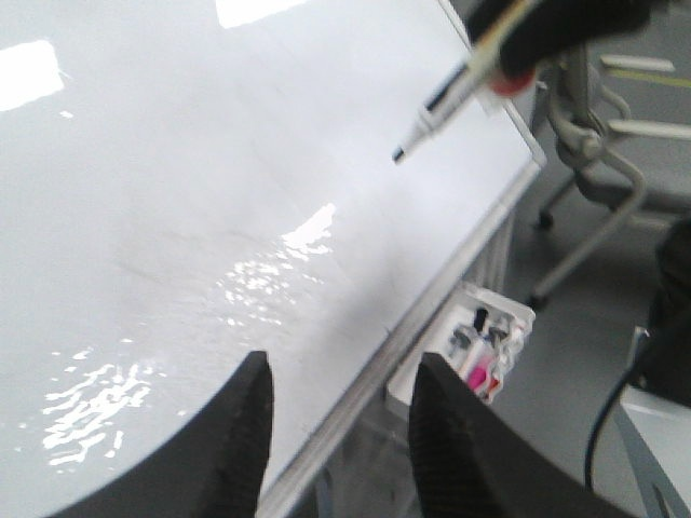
For alignment with the marker at column 473, row 72, is a left correction of the hand required? Reply YES or NO. NO
How far ahead, along the approach direction, is the marker at column 473, row 72 from the gripper fingers, in m? Roughly is fine. Reply in plain English. To be level with the marker at column 473, row 72, the gripper must still advance 0.18 meters.
